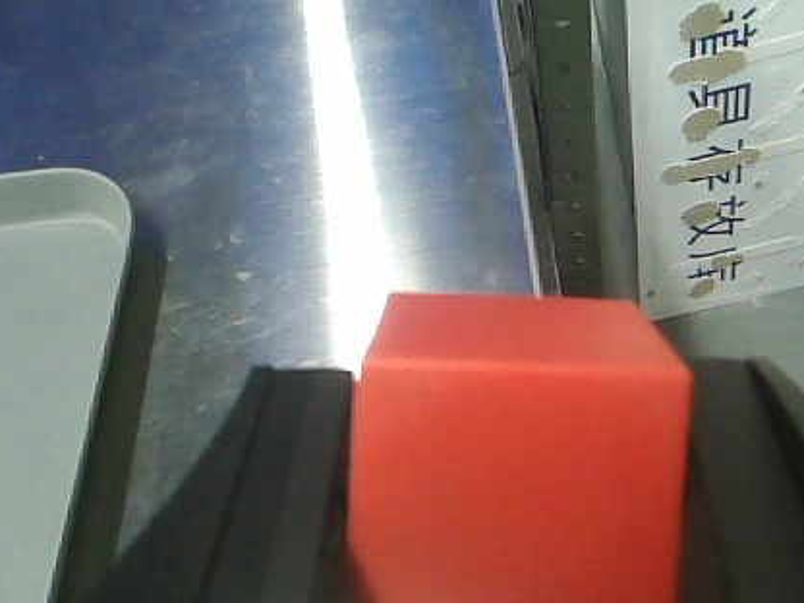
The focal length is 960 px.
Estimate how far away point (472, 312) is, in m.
0.11
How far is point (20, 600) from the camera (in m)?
0.26
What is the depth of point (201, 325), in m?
0.31
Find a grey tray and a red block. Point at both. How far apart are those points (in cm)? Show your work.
Grey tray: pixel (8, 263), depth: about 33.0 cm
Red block: pixel (522, 422), depth: about 8.9 cm
Difference in the image plane: about 17.1 cm
Depth difference = 33.0 - 8.9 = 24.1 cm
Total distance = sqrt(difference in the image plane^2 + depth difference^2) = sqrt(17.1^2 + 24.1^2) = 29.6 cm
